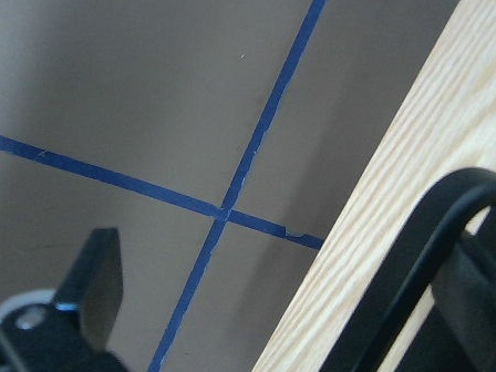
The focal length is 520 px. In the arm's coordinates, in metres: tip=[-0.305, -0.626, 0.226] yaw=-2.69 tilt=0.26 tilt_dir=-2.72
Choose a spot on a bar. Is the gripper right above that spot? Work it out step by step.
Bar: pixel (441, 217)
Spot straight below the gripper: (182, 106)
Offset right in the picture ~ 0.036 m
Offset up in the picture ~ 0.016 m (measured in the arm's xy plane; from this camera angle, the point appears below the landing spot)
Picture right, in the arm's axes = (cos(yaw), sin(yaw)) = (cos(-2.69), sin(-2.69)) = (-0.900, -0.436)
Picture up, in the arm's axes = (-sin(yaw), cos(yaw)) = (0.436, -0.900)
Move = offset right * picture right + offset up * picture up = 0.036 * (-0.900, -0.436) + 0.016 * (0.436, -0.900) = (-0.025, -0.030) m
New position = tip + move = (-0.305, -0.626) + (-0.025, -0.030) = (-0.330, -0.656) m
Distance to move = sqrt((-0.025)**2 + (-0.030)**2) = 0.039 m
Lined up (within 0.02 m)? 0.039 >= 0.02, so no
